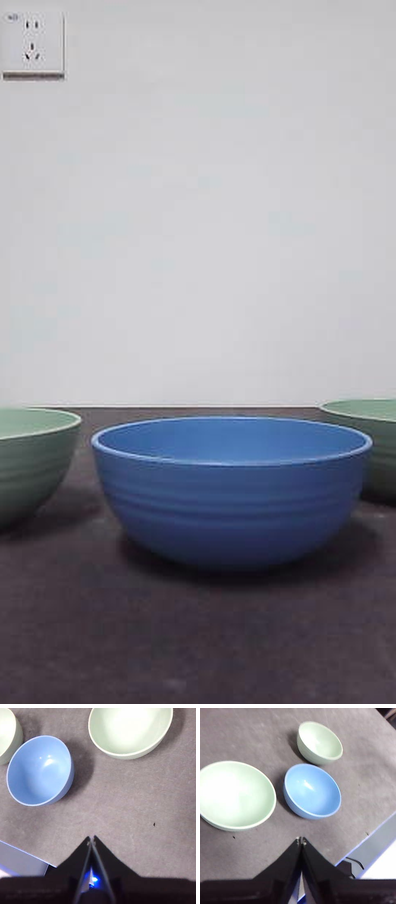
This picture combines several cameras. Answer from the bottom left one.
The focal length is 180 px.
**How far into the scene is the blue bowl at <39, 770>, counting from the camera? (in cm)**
It's roughly 39.2 cm from the lens.

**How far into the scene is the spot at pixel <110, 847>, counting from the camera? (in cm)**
It's roughly 32.2 cm from the lens.

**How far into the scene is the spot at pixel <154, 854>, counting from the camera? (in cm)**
It's roughly 30.0 cm from the lens.

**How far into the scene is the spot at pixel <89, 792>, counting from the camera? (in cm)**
It's roughly 35.6 cm from the lens.

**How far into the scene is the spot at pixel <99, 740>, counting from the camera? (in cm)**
It's roughly 33.4 cm from the lens.

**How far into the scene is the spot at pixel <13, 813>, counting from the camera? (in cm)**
It's roughly 39.7 cm from the lens.

